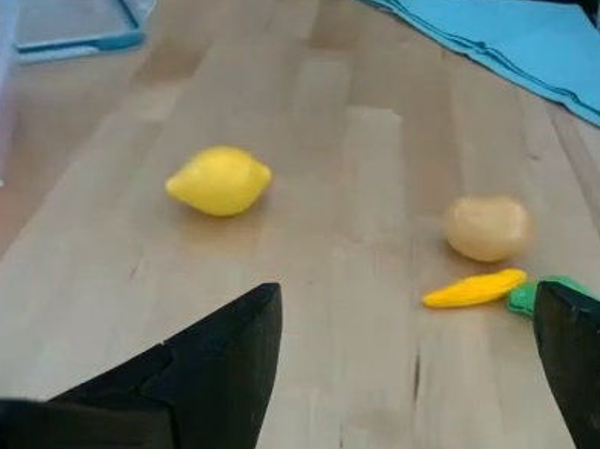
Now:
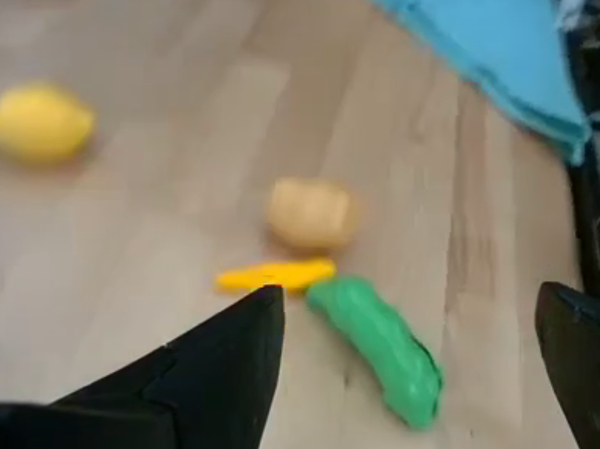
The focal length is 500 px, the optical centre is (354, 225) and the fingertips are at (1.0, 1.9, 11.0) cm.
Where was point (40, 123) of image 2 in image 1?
[230, 178]
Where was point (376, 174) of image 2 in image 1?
[514, 190]
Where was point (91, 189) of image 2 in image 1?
[278, 233]
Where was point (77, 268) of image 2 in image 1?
[297, 304]
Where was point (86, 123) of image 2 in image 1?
[267, 173]
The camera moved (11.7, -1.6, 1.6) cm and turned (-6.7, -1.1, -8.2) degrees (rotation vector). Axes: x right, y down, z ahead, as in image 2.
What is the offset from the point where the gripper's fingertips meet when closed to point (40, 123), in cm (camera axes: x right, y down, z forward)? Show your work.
Match in image 1: (230, 178)
Lens distortion: small
With the camera's turn undone = (230, 178) rotated by (6.7, 1.1, 8.2) degrees = (250, 102)
Shift in x = 250 - 40 = 210 px
Pixels from centre = 250 - 354 = -104 px
Depth = (focal length × move right - pixels from centre × move ahead) / shift = (500 × 11.7 - (-104) × 1.6) / 210 = (5850 - (-166.4)) / 210 = 6016.4 / 210 = 28.6 cm
Right of the camera ≈ -18.1 cm
Down from the camera ≈ -5.9 cm
Offset = (right, down, depth) - fingertips = (-18.1, -5.9, 28.6) - (1.0, 1.9, 11.0) = (-19.1, -7.8, 17.6) cm
Between the fingers? no
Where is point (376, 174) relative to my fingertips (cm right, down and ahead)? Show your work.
Match in image 1: (514, 190)
Lens distortion: small
With the camera's turn undone = (514, 190) rotated by (6.7, 1.1, 8.2) degrees = (534, 155)
Shift in x = 534 - 376 = 158 px
Pixels from centre = 534 - 354 = 180 px
Depth = (focal length × move right - pixels from centre × move ahead) / shift = (500 × 11.7 - 180 × 1.6) / 158 = (5850 - 288) / 158 = 5562 / 158 = 35.2 cm
Right of the camera = (x - centre x) × depth / focal length = (376 - 354) × 35.2 / 500 = 1.5 cm
Down from the camera = (y - centre y) × depth / focal length = (174 - 225) × 35.2 / 500 = -3.6 cm
Offset = (right, down, depth) - fingertips = (1.5, -3.6, 35.2) - (1.0, 1.9, 11.0) = (0.5, -5.5, 24.2) cm
Between the fingers? no
